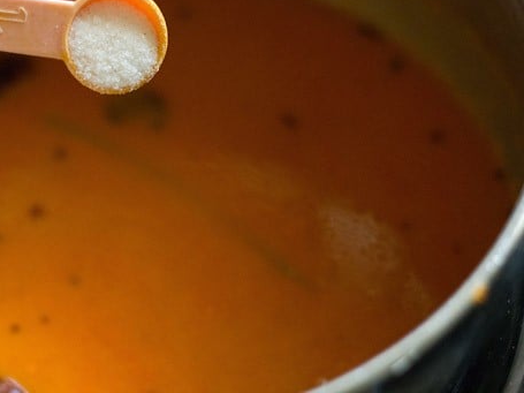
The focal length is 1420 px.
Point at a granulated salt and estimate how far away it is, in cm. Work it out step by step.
Position in the image: (113, 46)
Edge pixels: (86, 6), (138, 85)
Size in the image = sqrt((138 - 86)^2 + (85 - 6)^2) = 95 px
Actual size ≈ 2.0 cm
Distance = focal length * actual size / size in the image = 1420 * 2.0 / 95 = 29.9 cm
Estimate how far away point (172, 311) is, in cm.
35.9
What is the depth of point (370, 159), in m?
0.391
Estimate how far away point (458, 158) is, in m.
0.389
